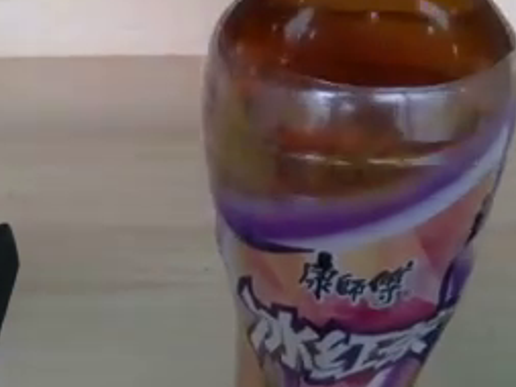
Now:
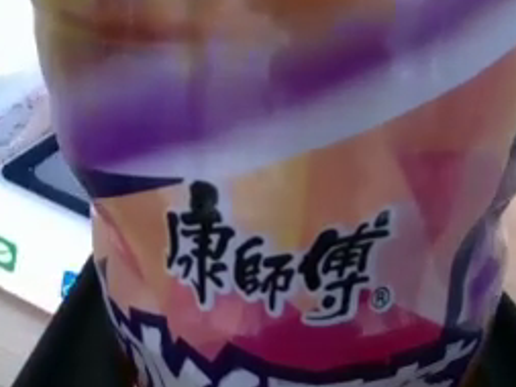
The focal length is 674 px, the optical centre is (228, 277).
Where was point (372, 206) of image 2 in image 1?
moved
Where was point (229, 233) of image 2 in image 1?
moved
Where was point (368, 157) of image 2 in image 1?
moved
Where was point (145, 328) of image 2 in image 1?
on the gripper
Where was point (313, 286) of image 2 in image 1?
moved
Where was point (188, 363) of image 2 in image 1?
on the gripper
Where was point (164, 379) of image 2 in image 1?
on the gripper
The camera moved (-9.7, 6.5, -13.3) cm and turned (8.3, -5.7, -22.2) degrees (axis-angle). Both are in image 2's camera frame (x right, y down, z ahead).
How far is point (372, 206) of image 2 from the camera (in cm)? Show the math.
Match in image 1: it moved, so can't triangulate
Estimated depth ~ 6.6 cm
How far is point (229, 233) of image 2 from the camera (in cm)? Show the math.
Match in image 1: it moved, so can't triangulate
Estimated depth ~ 6.8 cm
